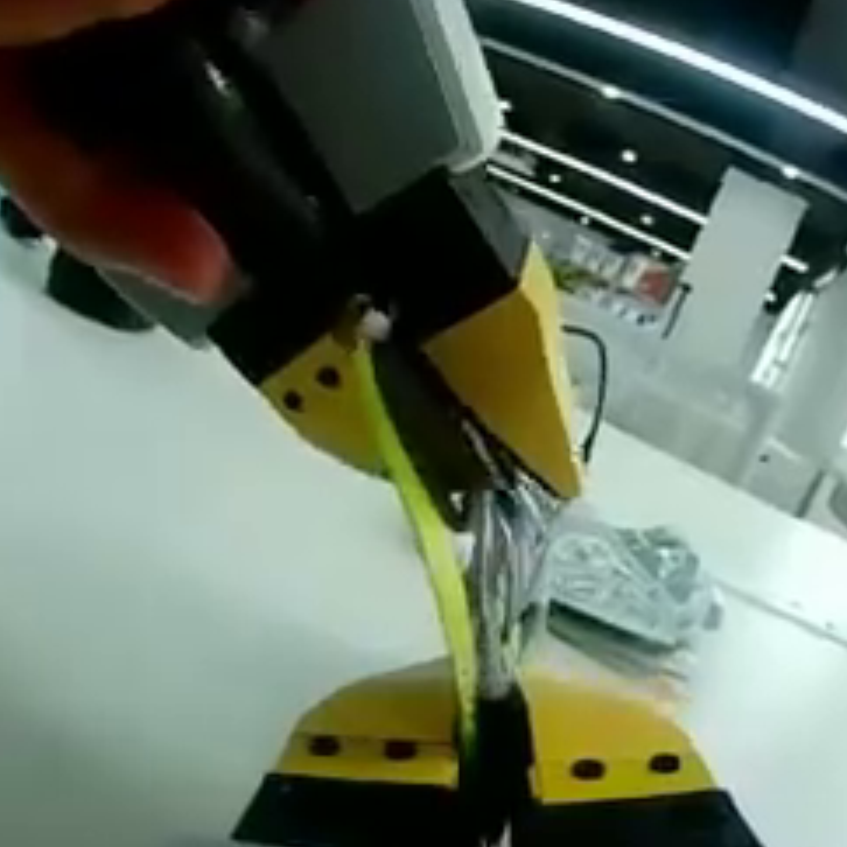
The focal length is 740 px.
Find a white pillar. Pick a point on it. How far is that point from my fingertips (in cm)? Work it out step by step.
Where the fingertips would meet: pixel (586, 618), depth ≈ 12.8 cm
White pillar: pixel (754, 215), depth ≈ 526.1 cm
Ahead = object depth − fingertip depth = 526.1 − 12.8 = 513.3 cm
Right of the fingertips ≈ 167.8 cm
Down from the fingertips ≈ -80.0 cm
Distance = √(ahead² + right² + down²) = √(513.3² + 167.8² + (-80.0)²) = 545.9 cm
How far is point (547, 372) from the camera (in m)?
0.125
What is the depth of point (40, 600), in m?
0.158
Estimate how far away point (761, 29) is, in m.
3.598
